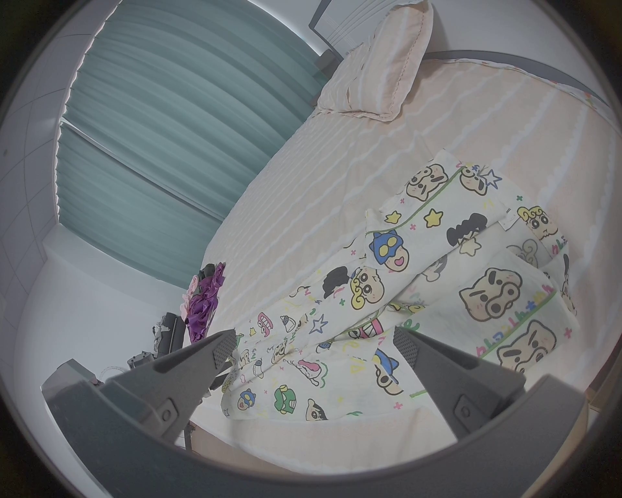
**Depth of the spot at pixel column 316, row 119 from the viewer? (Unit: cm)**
74.1 centimeters

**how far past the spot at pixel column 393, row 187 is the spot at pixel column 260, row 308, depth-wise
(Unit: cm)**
12.5 centimeters

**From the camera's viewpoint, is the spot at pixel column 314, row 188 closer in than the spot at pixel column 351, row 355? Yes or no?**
No

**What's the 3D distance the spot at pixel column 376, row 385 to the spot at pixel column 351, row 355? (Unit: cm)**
4.1 centimeters

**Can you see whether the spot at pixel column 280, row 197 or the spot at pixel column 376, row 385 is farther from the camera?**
The spot at pixel column 280, row 197

